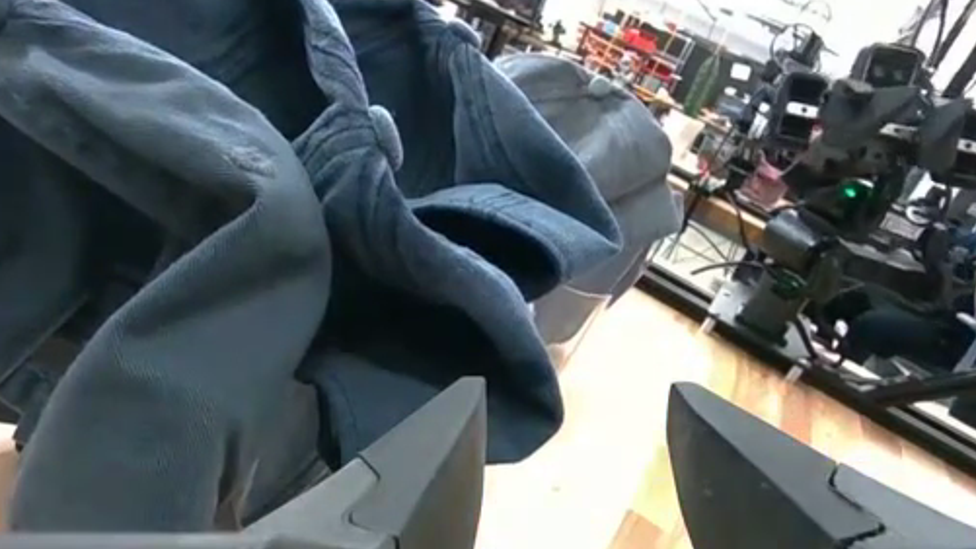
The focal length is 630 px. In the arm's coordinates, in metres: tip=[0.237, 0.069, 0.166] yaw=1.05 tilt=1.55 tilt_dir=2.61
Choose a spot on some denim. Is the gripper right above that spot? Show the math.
Denim: pixel (240, 203)
Where the gripper would land: below the picture
Gap right in the picture ≈ -0.077 m
Gap up in the picture ≈ 0.034 m
Picture right, in the arm's axes = (cos(yaw), sin(yaw)) = (cos(1.05), sin(1.05)) = (0.498, 0.867)
Picture up, in the arm's axes = (-sin(yaw), cos(yaw)) = (-0.867, 0.498)
Move = gap right * picture right + gap up * picture up = -0.077 * (0.498, 0.867) + 0.034 * (-0.867, 0.498) = (-0.068, -0.050) m
Goal = tip + move = (0.237, 0.069) + (-0.068, -0.050) = (0.169, 0.019) m
Distance to move = sqrt((-0.068)^2 + (-0.050)^2) = 0.084 m
Lined up (within 0.02 m)? 0.084 >= 0.02, so no
